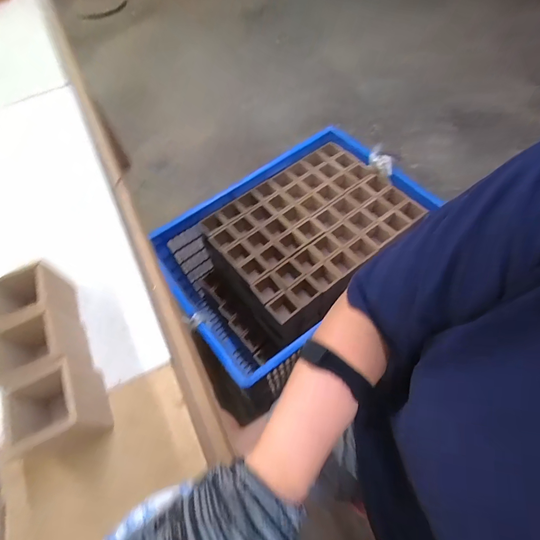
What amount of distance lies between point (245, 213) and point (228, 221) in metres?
0.05

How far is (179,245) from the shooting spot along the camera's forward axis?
2.923 feet

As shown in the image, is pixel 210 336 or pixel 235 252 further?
pixel 235 252

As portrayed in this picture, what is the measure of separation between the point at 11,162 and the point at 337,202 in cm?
69.7

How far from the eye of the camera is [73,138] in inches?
21.75

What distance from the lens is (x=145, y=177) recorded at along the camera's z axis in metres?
1.48

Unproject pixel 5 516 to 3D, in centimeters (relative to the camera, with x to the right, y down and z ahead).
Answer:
(-24.0, 22.4, 28.7)

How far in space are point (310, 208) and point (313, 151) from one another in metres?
0.18

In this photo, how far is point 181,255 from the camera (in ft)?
3.03

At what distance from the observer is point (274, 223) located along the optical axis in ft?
2.83

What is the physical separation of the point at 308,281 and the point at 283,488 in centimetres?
56.0

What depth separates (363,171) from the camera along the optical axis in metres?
0.91

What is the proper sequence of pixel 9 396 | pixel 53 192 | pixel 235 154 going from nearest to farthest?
pixel 9 396 → pixel 53 192 → pixel 235 154

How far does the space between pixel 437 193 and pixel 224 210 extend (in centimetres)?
90.2

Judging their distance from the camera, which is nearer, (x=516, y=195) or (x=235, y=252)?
(x=516, y=195)

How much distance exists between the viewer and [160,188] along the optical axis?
1548 mm

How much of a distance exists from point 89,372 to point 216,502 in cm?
19.4

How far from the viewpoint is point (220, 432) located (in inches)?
12.63

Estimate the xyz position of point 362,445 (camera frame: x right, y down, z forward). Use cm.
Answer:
(10.7, 20.1, 36.2)

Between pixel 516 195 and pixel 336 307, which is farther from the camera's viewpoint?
pixel 336 307

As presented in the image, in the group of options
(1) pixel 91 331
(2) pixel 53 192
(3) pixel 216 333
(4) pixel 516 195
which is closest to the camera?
(4) pixel 516 195

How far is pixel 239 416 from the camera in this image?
3.024 ft

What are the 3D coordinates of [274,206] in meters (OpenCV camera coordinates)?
(0.013, -0.180, 0.905)
